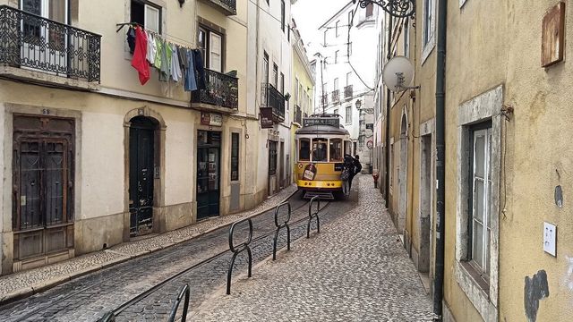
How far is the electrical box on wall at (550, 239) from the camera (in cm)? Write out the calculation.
Edge pixels: (550, 223), (549, 254)
Real size: about 16.4 cm
Size in pixels = sqrt((550 - 549)^2 + (254 - 223)^2) = 31 px
Focal length: about 450 px
Distance from the camera = focal length * real size / size in pixels = 450 * 16.4 / 31 = 238.1 cm
